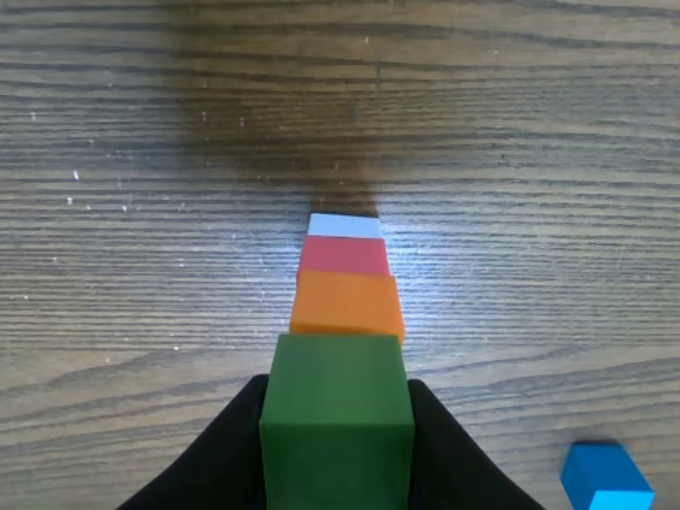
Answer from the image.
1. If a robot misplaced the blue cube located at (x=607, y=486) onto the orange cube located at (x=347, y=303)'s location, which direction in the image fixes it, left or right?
right
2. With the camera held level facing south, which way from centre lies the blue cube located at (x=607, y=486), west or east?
west
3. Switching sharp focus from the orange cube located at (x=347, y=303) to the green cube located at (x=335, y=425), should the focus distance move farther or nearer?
nearer
